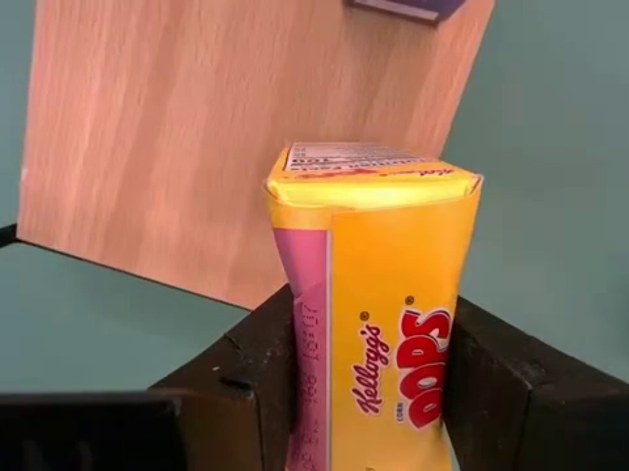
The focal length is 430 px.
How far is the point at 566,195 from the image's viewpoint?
241 millimetres

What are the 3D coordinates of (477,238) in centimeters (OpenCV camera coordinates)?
(9.9, 0.2, 25.3)

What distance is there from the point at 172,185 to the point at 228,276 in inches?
2.19

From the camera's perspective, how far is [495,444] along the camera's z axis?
6.7cm

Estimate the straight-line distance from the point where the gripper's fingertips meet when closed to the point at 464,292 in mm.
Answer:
176

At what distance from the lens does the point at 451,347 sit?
0.083 m

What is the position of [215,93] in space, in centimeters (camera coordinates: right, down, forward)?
(-4.7, -6.8, 20.6)

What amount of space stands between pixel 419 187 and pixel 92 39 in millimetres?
201

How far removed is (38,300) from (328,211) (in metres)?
0.301

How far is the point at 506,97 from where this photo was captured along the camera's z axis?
0.230 meters

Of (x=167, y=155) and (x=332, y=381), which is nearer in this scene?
(x=332, y=381)

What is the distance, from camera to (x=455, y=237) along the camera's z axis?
0.073 metres

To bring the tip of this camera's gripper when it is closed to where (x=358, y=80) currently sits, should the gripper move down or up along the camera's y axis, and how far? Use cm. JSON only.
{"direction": "up", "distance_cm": 9.1}

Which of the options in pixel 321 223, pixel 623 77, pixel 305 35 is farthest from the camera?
pixel 623 77

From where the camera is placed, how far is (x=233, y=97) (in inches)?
8.11

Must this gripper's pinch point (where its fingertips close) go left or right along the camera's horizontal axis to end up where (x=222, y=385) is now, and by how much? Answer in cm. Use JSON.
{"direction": "left", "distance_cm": 2.8}

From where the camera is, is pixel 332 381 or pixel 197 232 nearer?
pixel 332 381

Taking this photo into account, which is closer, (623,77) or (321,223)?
(321,223)

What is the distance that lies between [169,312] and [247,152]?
136 millimetres

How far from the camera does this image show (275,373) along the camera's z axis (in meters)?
0.072

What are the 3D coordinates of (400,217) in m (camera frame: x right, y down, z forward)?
(0.014, -0.003, 0.071)

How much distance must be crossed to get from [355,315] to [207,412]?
3.6 cm

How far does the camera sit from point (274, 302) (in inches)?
3.62

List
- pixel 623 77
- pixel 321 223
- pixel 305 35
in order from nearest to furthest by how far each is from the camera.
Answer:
pixel 321 223
pixel 305 35
pixel 623 77

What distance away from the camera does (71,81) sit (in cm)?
21.1

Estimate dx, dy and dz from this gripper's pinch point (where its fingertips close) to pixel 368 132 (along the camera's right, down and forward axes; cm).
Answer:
(1.1, -6.8, 9.5)

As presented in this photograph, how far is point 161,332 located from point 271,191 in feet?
0.821
